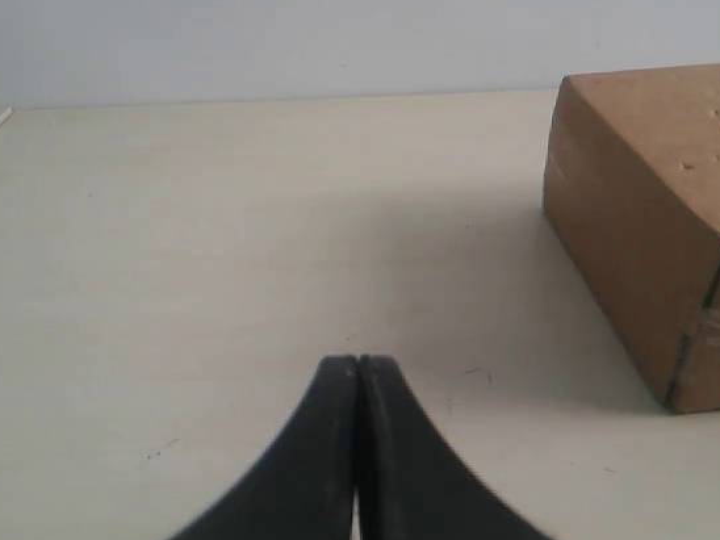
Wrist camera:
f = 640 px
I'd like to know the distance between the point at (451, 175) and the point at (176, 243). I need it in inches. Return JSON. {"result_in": 8.8}
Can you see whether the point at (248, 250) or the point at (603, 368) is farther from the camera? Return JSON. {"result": "point at (248, 250)"}
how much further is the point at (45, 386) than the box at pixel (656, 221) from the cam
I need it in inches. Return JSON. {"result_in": 2.0}
